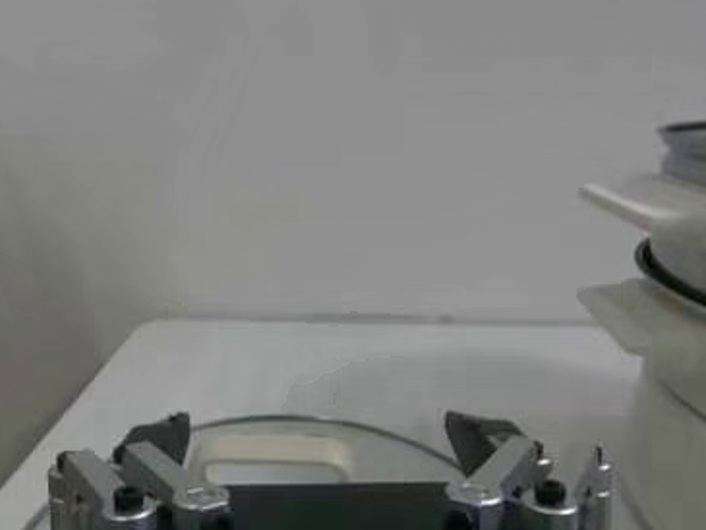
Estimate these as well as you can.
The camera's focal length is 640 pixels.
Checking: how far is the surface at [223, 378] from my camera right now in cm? 54.7cm.
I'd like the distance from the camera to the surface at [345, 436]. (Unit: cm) 45.4cm.
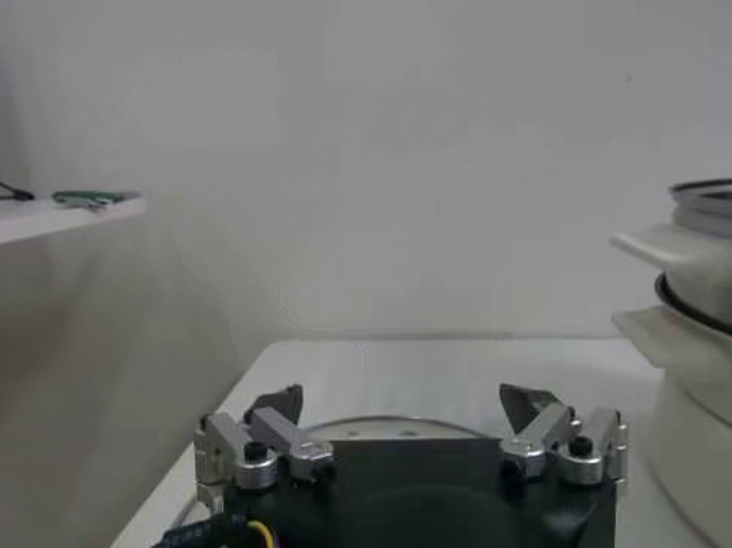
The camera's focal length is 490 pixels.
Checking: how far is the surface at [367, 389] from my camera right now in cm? 53.9cm.
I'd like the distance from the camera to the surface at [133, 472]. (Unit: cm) 78.8cm.
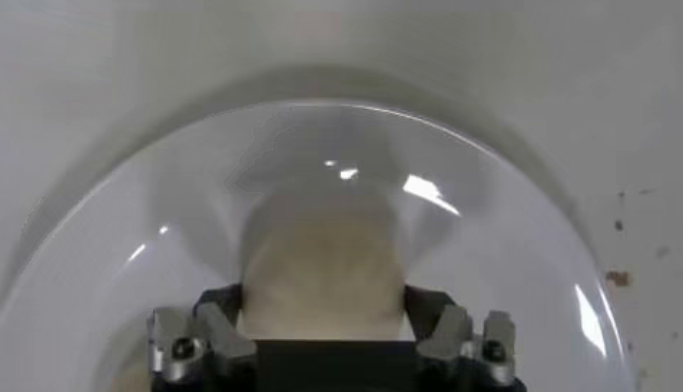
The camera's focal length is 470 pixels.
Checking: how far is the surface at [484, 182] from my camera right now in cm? 24.5cm.
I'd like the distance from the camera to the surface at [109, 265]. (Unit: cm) 21.1cm.
